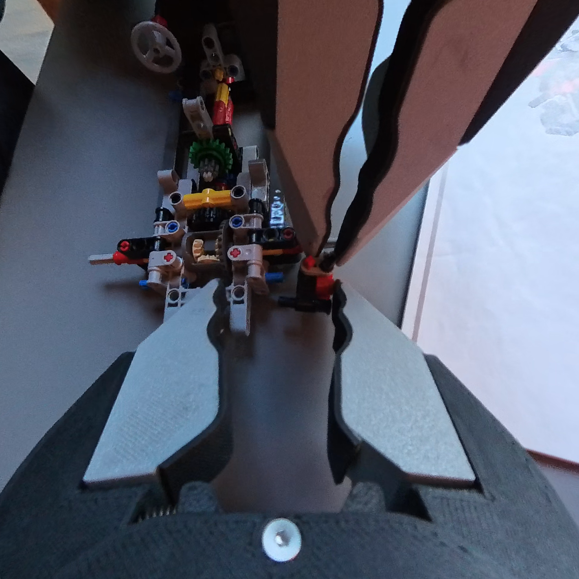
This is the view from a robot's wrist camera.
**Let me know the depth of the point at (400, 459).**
6.4 centimeters

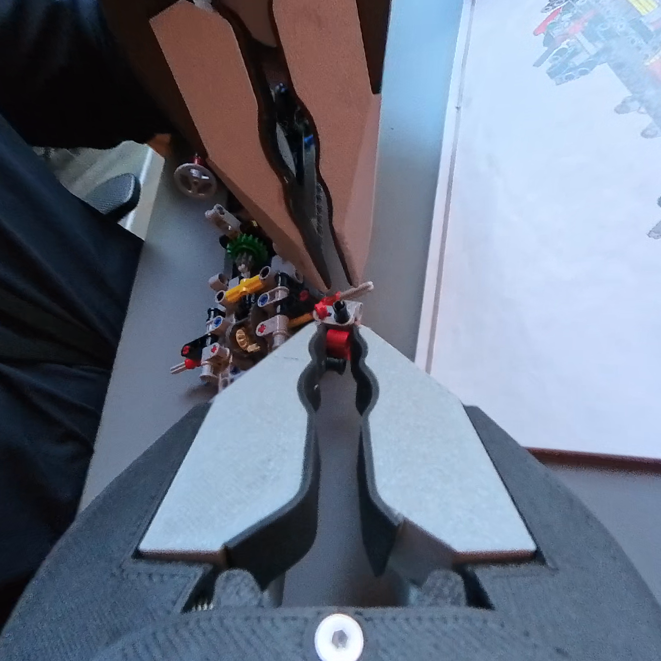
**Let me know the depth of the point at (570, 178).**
15.4 centimeters

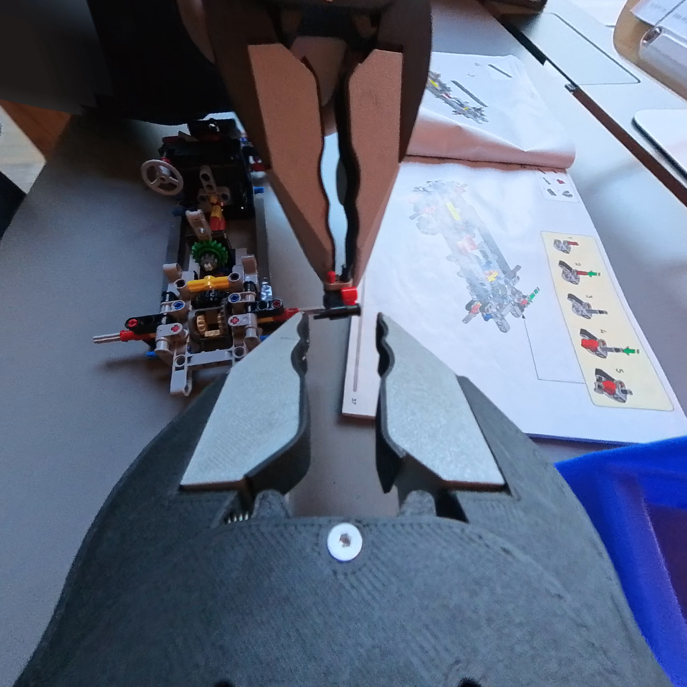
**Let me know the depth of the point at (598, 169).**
28.4 centimeters

